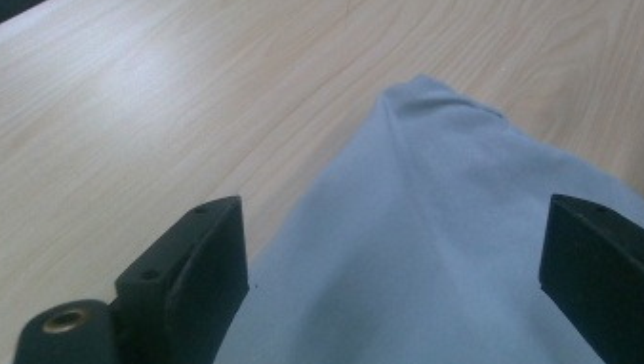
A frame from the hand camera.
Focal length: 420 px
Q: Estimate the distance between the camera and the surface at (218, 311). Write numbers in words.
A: eight centimetres
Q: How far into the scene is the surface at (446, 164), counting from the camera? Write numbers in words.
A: twenty-four centimetres
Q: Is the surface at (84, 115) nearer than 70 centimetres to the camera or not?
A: yes
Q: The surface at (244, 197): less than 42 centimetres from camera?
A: yes
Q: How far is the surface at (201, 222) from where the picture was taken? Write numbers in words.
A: nine centimetres
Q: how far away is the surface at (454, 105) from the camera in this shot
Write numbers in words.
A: twenty-six centimetres
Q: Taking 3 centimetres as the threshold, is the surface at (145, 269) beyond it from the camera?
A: yes
